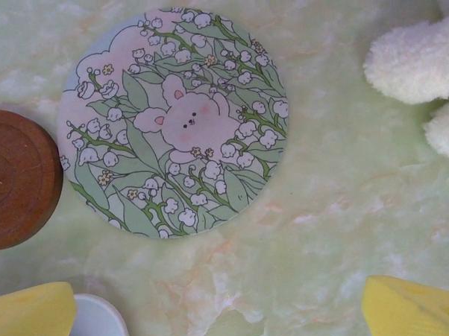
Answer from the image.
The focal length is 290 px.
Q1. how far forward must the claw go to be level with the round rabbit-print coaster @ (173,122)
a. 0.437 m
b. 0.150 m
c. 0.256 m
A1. b

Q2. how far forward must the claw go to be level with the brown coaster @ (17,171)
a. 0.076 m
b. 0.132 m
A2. b

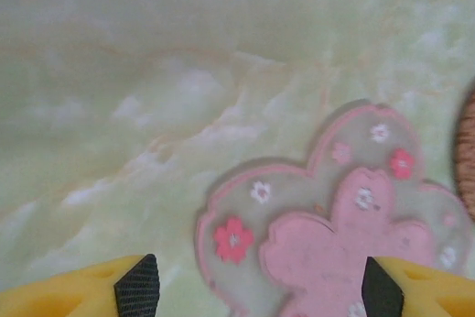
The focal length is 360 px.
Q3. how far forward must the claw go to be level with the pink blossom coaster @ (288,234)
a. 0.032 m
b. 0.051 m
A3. b

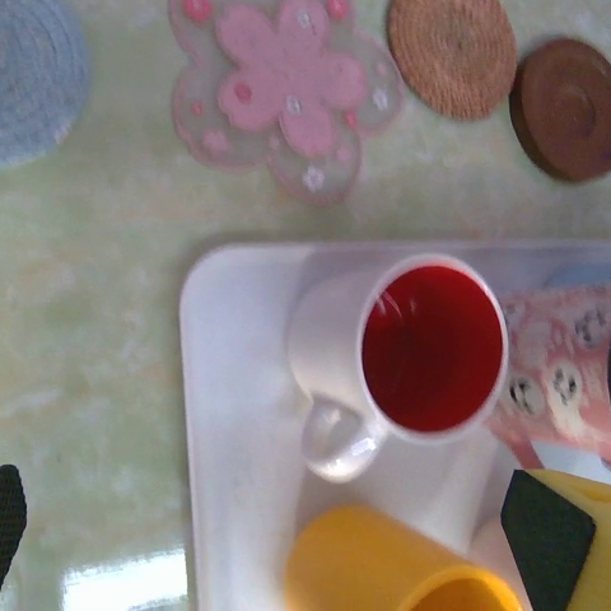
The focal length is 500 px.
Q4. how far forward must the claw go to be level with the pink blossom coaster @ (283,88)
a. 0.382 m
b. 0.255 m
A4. b

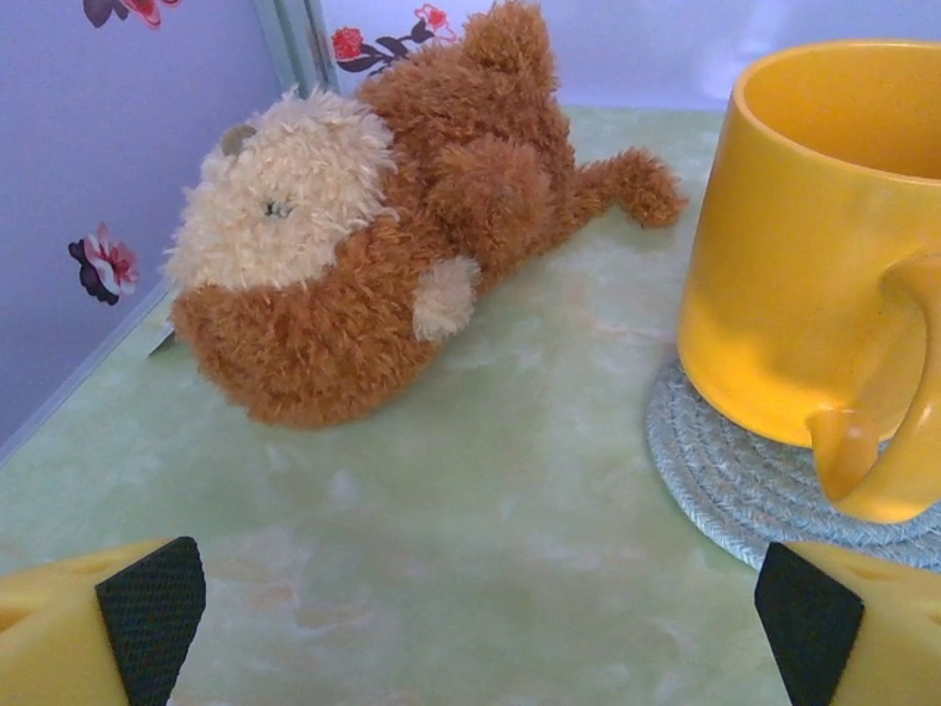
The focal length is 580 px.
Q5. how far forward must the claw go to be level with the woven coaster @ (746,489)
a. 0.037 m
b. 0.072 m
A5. b

